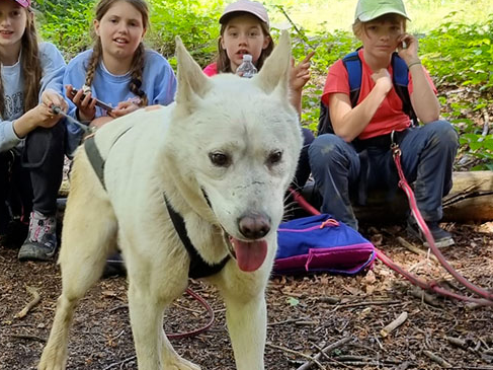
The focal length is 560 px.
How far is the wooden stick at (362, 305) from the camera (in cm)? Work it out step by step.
Edge pixels: (333, 307), (401, 301)
Real size: about 37.1 cm
Size in the image = sqrt((401 - 333)^2 + (307 - 301)^2) = 68 px
Depth = focal length * real size / size in the image = 560 * 37.1 / 68 = 305.5 cm
